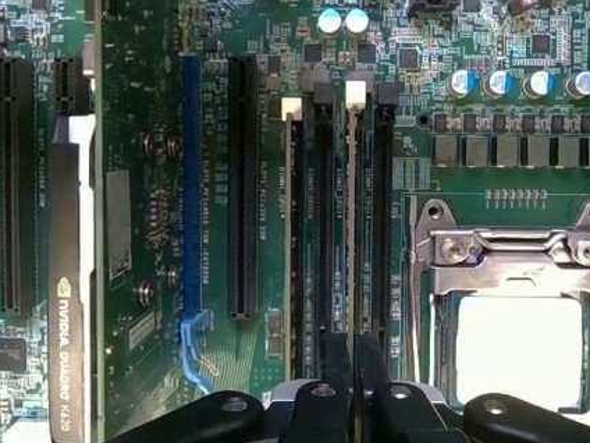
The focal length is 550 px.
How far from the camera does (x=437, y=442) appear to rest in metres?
0.089

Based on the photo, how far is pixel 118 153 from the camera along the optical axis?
13.5 centimetres

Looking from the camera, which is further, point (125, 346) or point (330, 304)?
point (330, 304)

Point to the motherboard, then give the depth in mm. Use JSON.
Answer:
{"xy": [533, 24], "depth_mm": 183}

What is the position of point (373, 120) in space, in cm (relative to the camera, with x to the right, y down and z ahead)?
(2.7, -3.5, 18.5)

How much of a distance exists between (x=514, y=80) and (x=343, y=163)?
2.62 inches

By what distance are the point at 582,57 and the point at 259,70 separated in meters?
0.113

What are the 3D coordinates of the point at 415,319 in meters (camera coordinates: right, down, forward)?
(0.042, 0.034, 0.193)

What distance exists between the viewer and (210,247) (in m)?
0.198

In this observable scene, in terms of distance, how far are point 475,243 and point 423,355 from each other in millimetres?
43

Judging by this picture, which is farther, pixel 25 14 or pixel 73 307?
pixel 25 14

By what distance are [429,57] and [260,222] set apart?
0.083m

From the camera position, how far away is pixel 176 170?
0.179 meters

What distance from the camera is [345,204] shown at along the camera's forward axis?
0.187 meters

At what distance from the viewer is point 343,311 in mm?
194

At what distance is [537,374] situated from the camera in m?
0.189

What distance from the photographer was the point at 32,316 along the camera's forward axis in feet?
0.674

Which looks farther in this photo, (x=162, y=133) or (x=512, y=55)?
(x=512, y=55)
